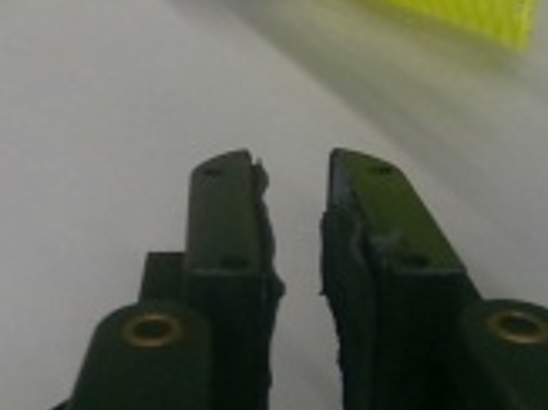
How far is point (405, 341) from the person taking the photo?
0.08 m

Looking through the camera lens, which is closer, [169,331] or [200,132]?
[169,331]

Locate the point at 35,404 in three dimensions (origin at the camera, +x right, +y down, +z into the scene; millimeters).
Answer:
(-43, 36, 131)

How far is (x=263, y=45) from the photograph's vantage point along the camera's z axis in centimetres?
16.3

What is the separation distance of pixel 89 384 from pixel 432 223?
4.3 centimetres

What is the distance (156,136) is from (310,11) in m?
0.05

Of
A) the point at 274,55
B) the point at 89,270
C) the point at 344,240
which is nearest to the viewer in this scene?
the point at 344,240

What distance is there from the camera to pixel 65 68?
16.2 centimetres

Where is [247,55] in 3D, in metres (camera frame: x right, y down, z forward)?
(-0.006, -0.034, 0.162)

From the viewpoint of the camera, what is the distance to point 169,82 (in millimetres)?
160

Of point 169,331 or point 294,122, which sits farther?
point 294,122

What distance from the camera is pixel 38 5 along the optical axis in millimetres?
170

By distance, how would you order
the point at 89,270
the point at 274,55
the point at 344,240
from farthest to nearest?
the point at 274,55
the point at 89,270
the point at 344,240

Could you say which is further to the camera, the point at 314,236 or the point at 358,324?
the point at 314,236

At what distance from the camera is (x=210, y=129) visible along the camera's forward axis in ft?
0.51

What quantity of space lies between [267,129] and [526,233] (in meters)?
0.06

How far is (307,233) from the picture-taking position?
0.14 m

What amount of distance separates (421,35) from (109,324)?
0.381 feet

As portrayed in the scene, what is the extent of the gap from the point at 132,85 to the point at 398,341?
0.332ft

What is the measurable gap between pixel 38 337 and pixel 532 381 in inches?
3.86

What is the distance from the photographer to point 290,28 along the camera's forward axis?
165 mm

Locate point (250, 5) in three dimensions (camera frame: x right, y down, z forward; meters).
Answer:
(-0.006, -0.047, 0.168)

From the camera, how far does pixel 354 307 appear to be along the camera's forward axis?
88 millimetres
